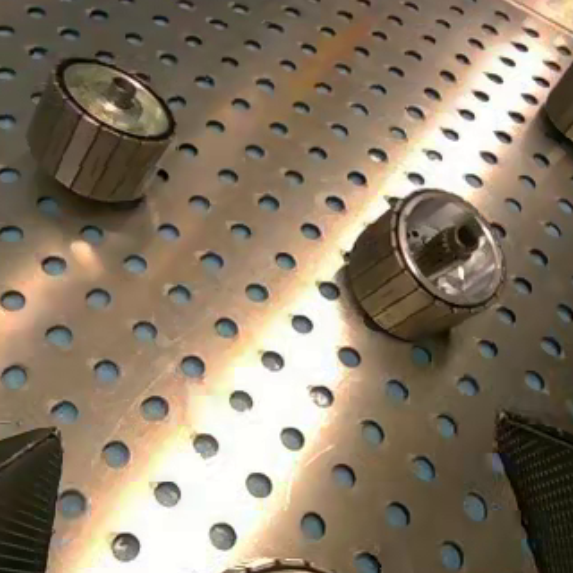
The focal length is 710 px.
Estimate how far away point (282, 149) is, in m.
0.235
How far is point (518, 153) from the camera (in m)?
0.279
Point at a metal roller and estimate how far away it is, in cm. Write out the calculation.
Position in the image: (101, 131)
Endpoints: (40, 100), (157, 162)
Apparent size = sqrt((157 - 40)**2 + (162 - 100)**2) = 132 px
Real size ~ 3.6 cm
Distance = focal length * real size / apparent size = 710 * 3.6 / 132 = 19.4 cm
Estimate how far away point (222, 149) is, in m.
0.228
